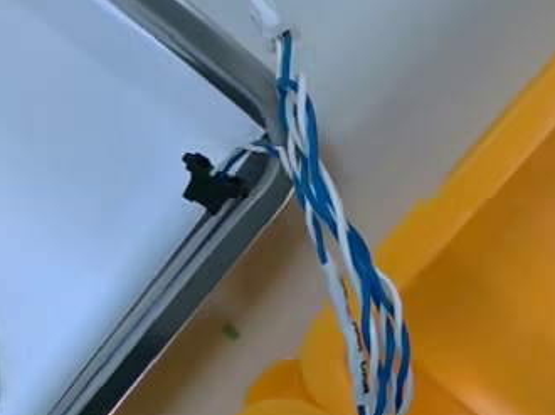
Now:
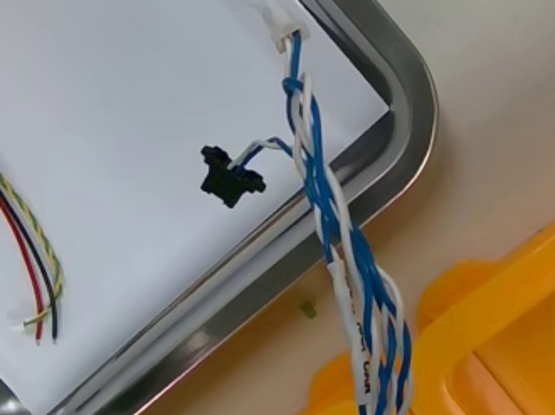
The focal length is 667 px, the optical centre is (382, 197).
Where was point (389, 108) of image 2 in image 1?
[264, 130]
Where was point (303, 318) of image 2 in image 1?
[228, 340]
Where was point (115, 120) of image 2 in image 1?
[18, 184]
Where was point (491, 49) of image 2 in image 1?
[351, 59]
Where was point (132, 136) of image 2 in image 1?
[36, 197]
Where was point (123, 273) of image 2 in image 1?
[51, 325]
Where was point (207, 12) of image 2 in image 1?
[85, 71]
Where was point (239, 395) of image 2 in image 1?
out of view
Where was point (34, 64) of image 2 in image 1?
out of view
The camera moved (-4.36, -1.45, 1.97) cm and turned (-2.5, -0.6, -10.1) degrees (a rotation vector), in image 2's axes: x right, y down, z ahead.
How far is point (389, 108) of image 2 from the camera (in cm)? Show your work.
Same point in image 1: (264, 130)
Lens distortion: small
Corrected for the turn = (264, 130) rotated by (2.5, 0.6, 10.1) degrees = (287, 82)
Disparity in x = 287 - 389 = -102 px
Pixels from centre = 287 - 382 = -95 px
Depth = (focal length · move right - pixels from centre · move ahead) / disparity = (667 · (-4.36) - (-95) · 1.97) / (-102) = (-2908.12 - (-187.15)) / (-102) = -2720.97 / (-102) = 26.7 cm
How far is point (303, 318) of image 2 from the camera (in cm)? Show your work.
Same point in image 1: (228, 340)
Lens distortion: small
Corrected for the turn = (228, 340) rotated by (2.5, 0.6, 10.1) degrees = (217, 281)
Disparity in x = 217 - 303 = -86 px
Pixels from centre = 217 - 382 = -165 px
Depth = (focal length · move right - pixels from centre · move ahead) / disparity = (667 · (-4.36) - (-165) · 1.97) / (-86) = (-2908.12 - (-325.05)) / (-86) = -2583.07 / (-86) = 30.0 cm
